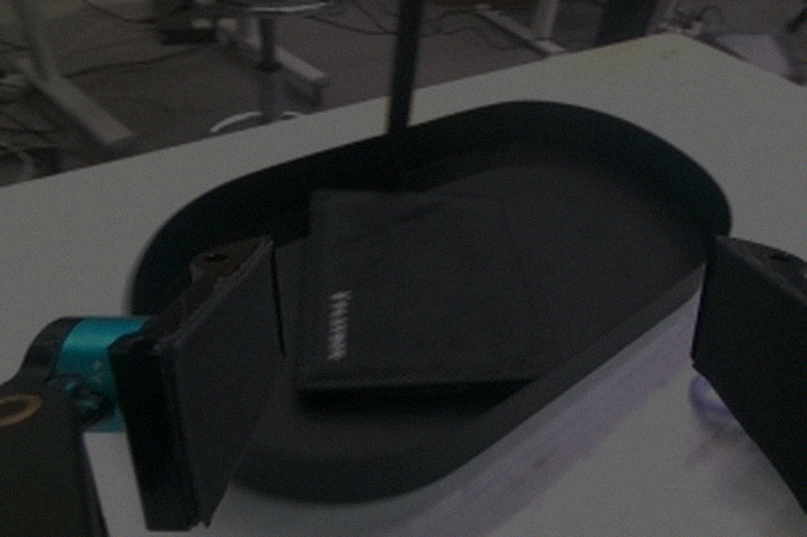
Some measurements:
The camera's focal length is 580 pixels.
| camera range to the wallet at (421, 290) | 24.3 cm |
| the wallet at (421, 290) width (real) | 9.6 cm |
